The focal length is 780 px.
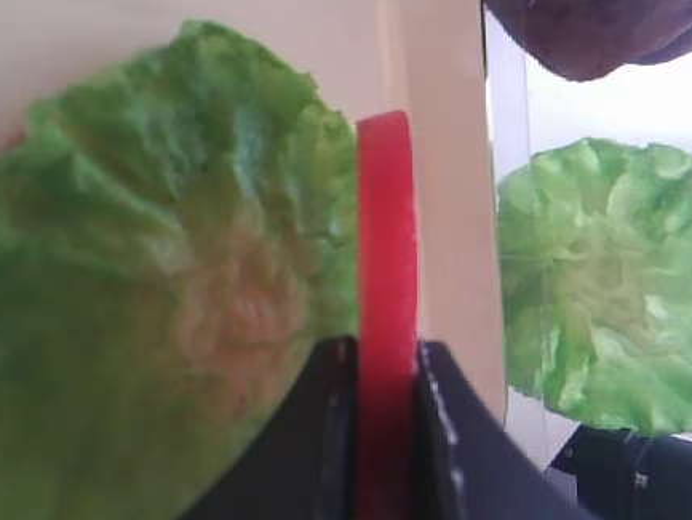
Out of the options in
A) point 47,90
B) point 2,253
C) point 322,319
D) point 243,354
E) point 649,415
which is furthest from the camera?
point 649,415

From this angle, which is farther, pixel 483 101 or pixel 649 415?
pixel 649 415

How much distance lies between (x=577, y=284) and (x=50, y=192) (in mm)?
220

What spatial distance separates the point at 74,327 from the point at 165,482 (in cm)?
3.9

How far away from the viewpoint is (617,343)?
0.30 meters

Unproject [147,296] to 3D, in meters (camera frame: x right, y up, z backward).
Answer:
(-0.037, -0.007, -0.151)

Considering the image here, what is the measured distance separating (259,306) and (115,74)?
0.199ft

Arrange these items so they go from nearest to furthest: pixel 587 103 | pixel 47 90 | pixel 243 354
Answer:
pixel 47 90 < pixel 243 354 < pixel 587 103

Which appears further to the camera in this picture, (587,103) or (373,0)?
(587,103)

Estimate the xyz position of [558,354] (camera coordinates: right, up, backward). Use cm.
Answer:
(8.6, -3.8, -31.7)

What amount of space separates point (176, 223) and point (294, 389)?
0.211 feet

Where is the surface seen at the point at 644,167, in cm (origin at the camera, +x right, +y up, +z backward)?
(10.6, 3.3, -27.2)

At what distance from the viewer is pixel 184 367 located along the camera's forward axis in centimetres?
16.0

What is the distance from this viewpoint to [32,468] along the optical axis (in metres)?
0.14

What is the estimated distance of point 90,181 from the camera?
0.14 metres

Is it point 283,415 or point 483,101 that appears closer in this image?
point 283,415

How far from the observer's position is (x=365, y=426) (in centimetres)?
10.4

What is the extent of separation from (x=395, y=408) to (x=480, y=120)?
0.15m

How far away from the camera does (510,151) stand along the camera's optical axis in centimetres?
25.9

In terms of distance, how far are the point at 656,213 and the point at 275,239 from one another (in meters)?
0.16

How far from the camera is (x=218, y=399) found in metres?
0.17

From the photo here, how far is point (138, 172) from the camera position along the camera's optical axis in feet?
0.48

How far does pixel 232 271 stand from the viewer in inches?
6.61
